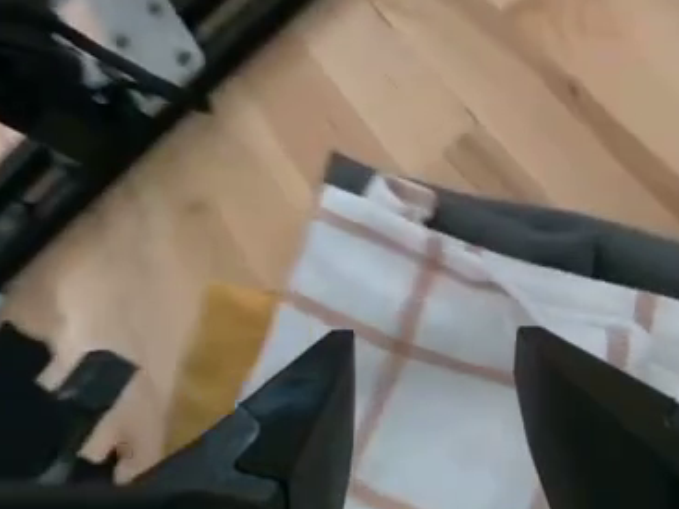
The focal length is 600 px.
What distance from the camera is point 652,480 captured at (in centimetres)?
6.1

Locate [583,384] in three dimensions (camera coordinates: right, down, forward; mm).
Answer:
(33, 18, 79)

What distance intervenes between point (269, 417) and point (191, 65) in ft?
1.04

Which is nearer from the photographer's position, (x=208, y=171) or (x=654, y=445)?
(x=654, y=445)

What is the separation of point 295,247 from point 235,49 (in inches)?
5.16

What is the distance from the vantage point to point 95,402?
21.9 cm

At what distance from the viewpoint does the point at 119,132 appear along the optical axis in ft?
1.20

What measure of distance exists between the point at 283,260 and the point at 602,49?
18.0 cm

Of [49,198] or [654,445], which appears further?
[49,198]

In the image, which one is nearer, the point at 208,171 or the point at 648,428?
the point at 648,428

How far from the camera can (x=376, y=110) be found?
309 mm

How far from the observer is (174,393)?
0.30 meters

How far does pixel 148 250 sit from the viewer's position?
0.36 metres

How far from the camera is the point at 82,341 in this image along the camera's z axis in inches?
14.16

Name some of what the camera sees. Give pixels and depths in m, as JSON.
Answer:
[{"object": "white checked towel", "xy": [457, 409], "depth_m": 0.205}]

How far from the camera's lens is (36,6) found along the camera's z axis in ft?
0.99

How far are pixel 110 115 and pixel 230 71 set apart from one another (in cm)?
7.4

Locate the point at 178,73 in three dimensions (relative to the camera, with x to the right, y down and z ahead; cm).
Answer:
(-9.2, -10.4, 35.1)
